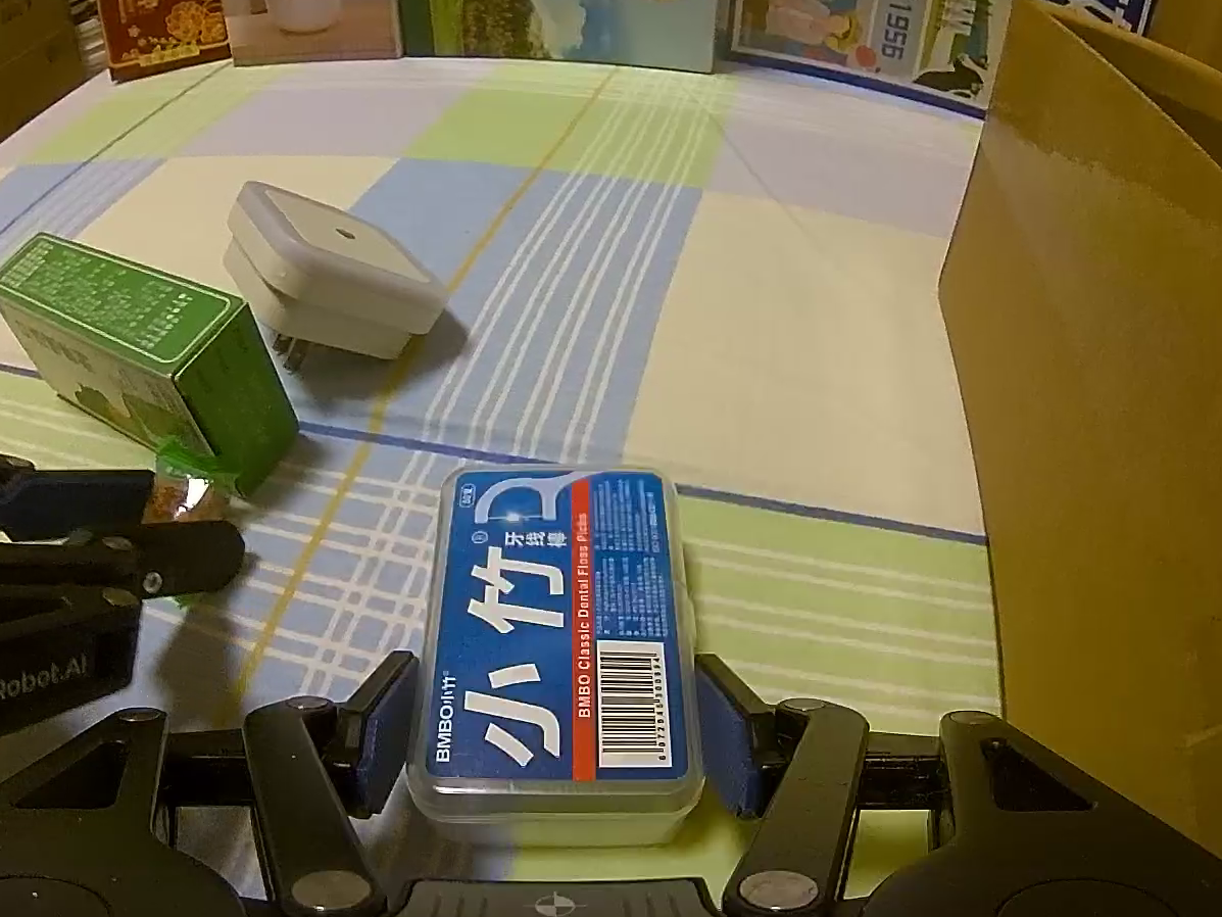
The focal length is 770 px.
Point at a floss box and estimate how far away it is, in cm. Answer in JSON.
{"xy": [555, 648], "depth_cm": 13.1}
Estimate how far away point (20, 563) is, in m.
0.11
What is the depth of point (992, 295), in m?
0.21
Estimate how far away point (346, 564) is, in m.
0.20
